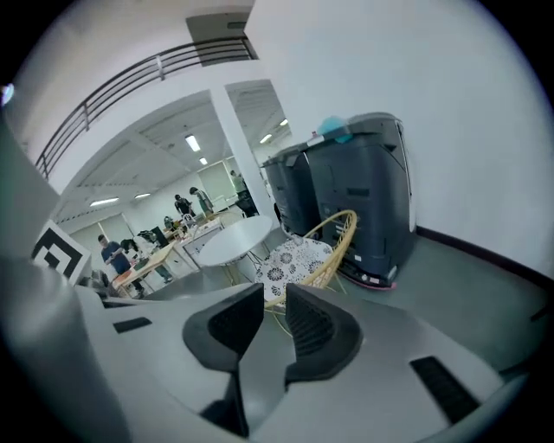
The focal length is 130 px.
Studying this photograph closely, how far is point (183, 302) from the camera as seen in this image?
0.060 meters

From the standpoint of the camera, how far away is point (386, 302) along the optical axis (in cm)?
60.7

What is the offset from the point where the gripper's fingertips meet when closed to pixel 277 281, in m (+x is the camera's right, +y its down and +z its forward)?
(0.009, 0.232, 0.462)

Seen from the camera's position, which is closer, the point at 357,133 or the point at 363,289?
the point at 357,133

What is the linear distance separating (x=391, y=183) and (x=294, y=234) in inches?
46.14

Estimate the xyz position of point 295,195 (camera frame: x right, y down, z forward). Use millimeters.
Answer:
(178, -226, 1236)

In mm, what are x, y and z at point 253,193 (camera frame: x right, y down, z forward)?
(-348, -385, 1884)

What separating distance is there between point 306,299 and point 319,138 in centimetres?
69.6

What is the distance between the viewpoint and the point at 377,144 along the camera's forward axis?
0.437 m

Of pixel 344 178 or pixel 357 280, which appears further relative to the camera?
pixel 357 280

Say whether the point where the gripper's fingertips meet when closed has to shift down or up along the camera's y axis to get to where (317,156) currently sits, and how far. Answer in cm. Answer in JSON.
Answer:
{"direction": "up", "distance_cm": 43.5}

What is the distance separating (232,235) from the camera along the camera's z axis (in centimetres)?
74.1

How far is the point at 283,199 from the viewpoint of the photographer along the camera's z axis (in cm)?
140.0

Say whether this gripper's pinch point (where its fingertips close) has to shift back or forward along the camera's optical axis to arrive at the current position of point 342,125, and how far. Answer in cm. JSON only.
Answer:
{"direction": "forward", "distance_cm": 35.0}

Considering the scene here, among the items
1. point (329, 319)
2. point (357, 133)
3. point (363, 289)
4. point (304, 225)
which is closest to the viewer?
point (329, 319)

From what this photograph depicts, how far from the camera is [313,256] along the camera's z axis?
23.58 inches

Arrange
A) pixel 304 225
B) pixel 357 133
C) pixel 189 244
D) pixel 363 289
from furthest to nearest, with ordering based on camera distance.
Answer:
pixel 189 244
pixel 304 225
pixel 363 289
pixel 357 133

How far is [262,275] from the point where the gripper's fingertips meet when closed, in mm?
575

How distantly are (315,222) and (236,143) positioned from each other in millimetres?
1471

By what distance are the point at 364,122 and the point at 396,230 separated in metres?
0.571

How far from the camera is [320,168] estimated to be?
75.2 centimetres

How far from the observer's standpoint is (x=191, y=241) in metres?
1.781

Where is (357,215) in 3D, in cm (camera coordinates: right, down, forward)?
(44.1, -2.5, 64.9)

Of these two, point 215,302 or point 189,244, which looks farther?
point 189,244

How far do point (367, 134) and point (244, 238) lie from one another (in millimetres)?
744

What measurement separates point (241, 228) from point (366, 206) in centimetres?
71.0

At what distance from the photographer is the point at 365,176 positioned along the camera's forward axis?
0.525m
